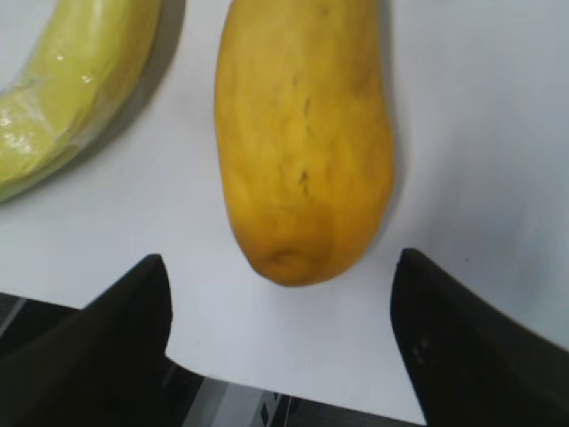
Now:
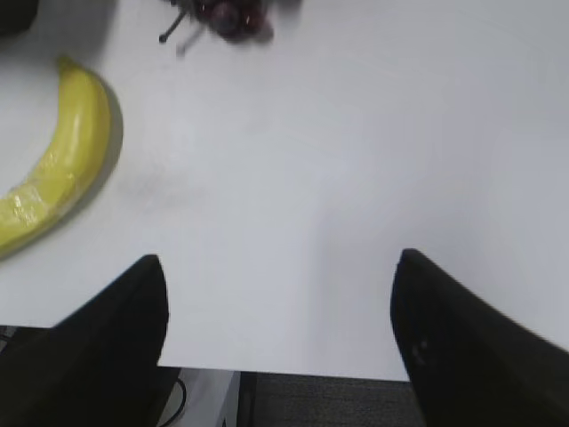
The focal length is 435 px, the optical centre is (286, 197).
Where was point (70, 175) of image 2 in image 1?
[88, 78]
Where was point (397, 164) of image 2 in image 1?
out of view
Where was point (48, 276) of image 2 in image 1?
[69, 230]
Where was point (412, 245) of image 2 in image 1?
out of view
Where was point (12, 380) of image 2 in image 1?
on the gripper
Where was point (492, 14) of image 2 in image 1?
out of view
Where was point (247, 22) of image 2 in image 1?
out of view
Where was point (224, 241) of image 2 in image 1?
hidden
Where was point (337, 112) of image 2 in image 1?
out of view
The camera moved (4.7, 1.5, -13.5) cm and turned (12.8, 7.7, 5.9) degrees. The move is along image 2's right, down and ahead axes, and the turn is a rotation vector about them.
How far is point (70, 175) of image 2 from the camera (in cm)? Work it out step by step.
In image 1: (88, 78)
Lens distortion: small
With the camera's turn undone = (88, 78) rotated by (-12.8, -7.7, -5.9) degrees = (13, 198)
Parallax in x = 13 - 70 = -57 px
Pixels from centre = 13 - 286 = -273 px
Depth = (focal length * move right - pixels from centre * move ahead) / parallax = (435 * 4.7 - (-273) * (-13.5)) / (-57) = (2044.5 - 3685.5) / (-57) = -1641 / (-57) = 28.8 cm
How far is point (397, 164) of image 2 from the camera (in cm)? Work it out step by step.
In image 1: out of view, so can't triangulate
Depth ~ 31.3 cm
